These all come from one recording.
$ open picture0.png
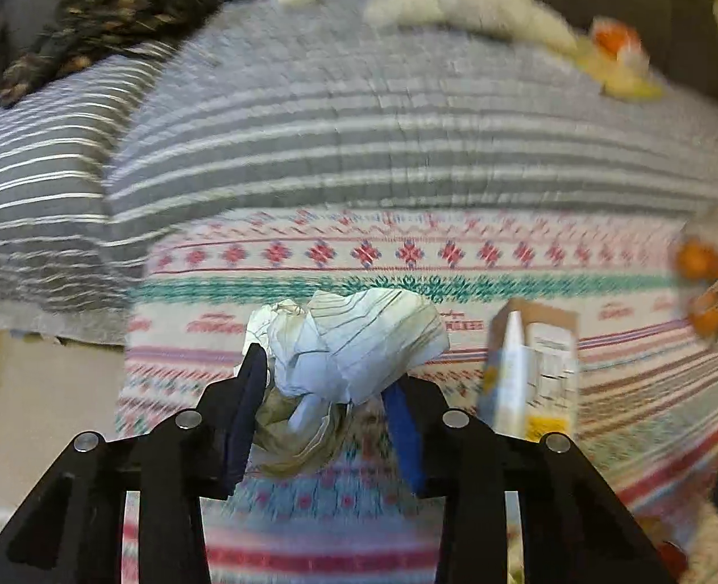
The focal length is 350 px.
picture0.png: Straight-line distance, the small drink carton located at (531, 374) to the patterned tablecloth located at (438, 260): 95 mm.
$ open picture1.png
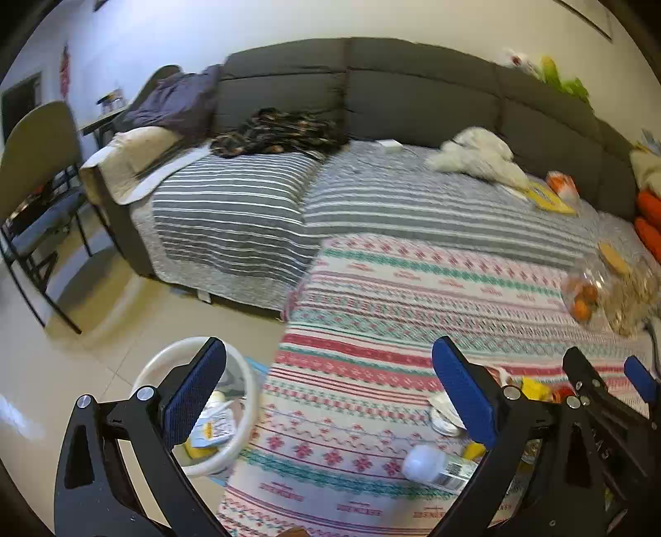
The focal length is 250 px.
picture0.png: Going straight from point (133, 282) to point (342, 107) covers 237 mm.
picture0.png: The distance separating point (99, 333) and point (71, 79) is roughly 364 mm.
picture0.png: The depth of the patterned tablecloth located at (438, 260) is 220 mm.
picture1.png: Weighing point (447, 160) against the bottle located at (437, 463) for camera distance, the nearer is the bottle located at (437, 463).
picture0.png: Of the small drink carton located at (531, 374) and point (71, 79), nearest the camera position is the small drink carton located at (531, 374).
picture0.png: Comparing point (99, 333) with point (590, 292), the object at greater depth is point (99, 333).
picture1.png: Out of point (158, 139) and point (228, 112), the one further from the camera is point (228, 112).
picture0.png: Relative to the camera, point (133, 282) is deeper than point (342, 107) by 40 mm.
